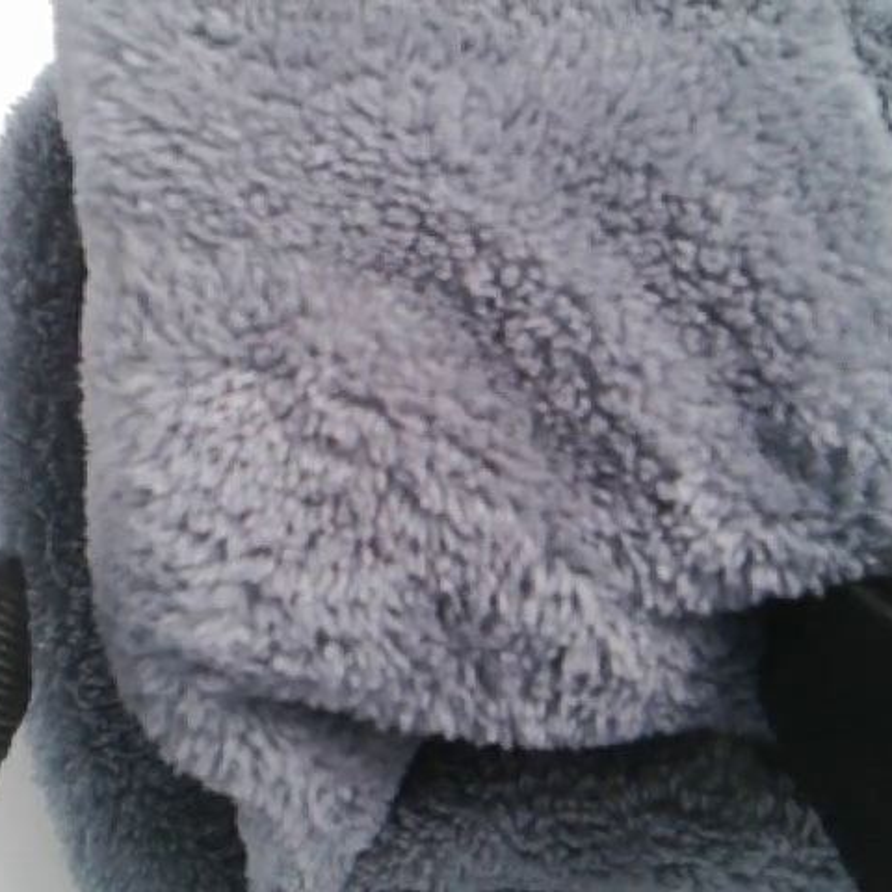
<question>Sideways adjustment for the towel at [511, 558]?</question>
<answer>Should be 1 centimetre to the right.</answer>
